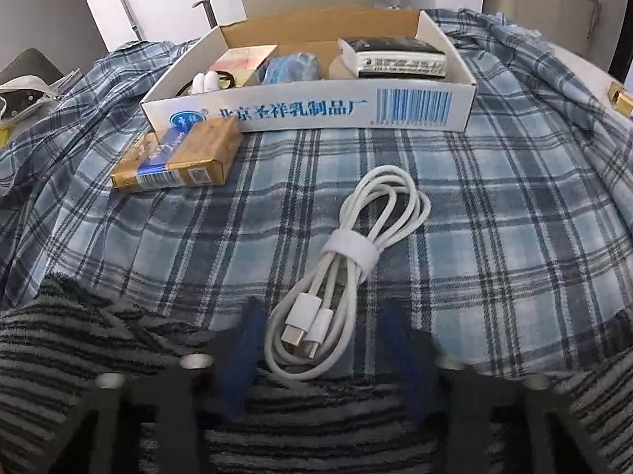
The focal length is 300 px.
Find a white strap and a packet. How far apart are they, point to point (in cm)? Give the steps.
White strap: at (350, 251), depth ≈ 12.4 cm
Packet: at (177, 157), depth ≈ 16.8 cm
Offset across the image ≈ 11.3 cm
Depth offset = 16.8 − 12.4 = 4.4 cm
Total distance = √(offset across the image² + depth offset²) = √(11.3² + 4.4²) = 12.1 cm
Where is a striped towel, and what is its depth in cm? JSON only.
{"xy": [74, 341], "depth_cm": 9.8}
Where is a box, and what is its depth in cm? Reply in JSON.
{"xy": [310, 112], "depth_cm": 19.0}
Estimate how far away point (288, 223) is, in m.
0.160
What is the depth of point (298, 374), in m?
0.101
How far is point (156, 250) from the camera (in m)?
0.156
